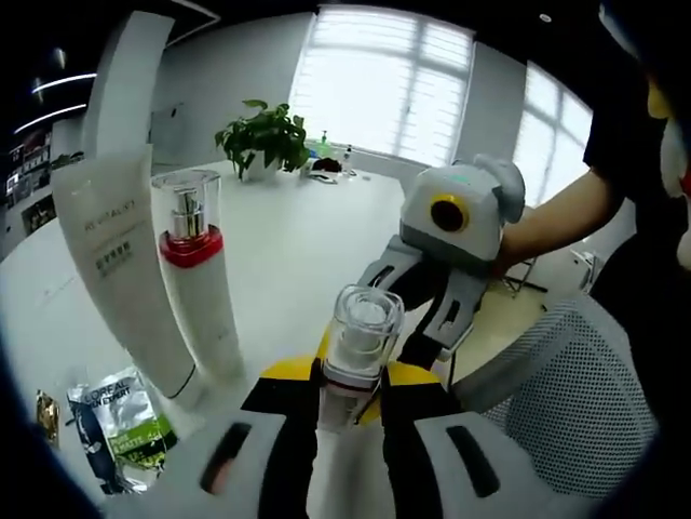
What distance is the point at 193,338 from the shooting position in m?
0.133

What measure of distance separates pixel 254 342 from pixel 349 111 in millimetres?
2367

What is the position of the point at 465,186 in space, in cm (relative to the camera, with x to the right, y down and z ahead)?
(7.1, -4.4, 12.3)

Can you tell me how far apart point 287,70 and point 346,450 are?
277.6cm

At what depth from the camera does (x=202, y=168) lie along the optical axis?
39.09 inches

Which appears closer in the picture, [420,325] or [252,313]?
[420,325]

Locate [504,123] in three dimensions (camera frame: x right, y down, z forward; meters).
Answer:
(1.651, -1.446, 1.708)

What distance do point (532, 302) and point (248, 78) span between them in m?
4.243

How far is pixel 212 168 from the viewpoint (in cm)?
101.3

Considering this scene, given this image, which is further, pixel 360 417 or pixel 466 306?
pixel 466 306

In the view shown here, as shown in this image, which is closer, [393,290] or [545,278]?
[393,290]

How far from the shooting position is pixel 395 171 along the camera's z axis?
2142 millimetres

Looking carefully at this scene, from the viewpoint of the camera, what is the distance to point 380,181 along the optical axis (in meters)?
1.403

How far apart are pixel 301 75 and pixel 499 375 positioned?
8.951 feet

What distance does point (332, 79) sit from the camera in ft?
5.983

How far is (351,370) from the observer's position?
9.0 centimetres

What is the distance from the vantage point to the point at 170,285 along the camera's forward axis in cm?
10.8
